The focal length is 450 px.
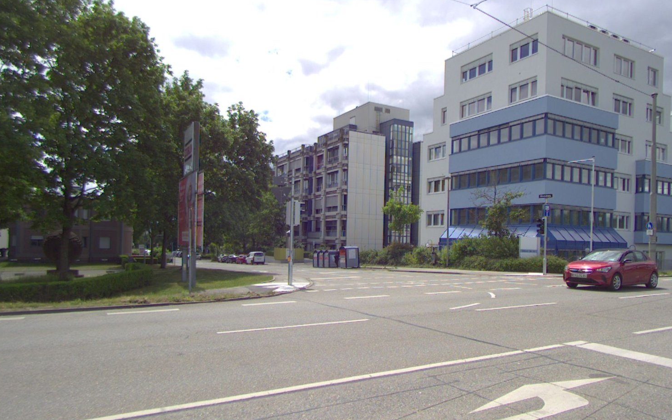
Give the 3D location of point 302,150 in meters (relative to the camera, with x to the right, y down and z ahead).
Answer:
(-5.79, -9.75, 76.70)

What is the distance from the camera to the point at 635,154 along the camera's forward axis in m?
46.9

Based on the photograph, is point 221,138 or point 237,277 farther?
point 221,138

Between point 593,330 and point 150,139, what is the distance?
2115 centimetres

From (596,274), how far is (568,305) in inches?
253

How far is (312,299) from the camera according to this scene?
11486 mm

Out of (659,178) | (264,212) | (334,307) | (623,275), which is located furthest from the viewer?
(264,212)

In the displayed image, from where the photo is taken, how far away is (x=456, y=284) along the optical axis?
52.5 feet

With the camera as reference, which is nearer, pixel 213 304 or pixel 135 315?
pixel 135 315

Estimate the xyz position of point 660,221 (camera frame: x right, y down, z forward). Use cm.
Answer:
(3437, 121, 4818)

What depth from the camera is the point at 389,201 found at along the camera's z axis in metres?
41.2

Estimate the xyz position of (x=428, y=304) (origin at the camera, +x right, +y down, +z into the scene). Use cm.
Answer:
(219, 215, 1054)

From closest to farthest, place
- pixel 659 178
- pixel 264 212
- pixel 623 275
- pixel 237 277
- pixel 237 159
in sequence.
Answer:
pixel 623 275
pixel 237 277
pixel 237 159
pixel 659 178
pixel 264 212

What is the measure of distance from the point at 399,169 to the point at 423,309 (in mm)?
60156

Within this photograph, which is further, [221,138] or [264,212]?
[264,212]

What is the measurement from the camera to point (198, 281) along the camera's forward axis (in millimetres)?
19054

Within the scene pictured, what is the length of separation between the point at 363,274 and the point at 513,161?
24.5 metres

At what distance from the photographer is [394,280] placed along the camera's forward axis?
59.9 ft

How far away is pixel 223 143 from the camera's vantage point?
83.9 feet

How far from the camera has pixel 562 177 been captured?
3959 cm

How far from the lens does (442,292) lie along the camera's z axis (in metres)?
13.3

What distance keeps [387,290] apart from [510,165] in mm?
31939

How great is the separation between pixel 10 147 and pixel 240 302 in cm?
1070
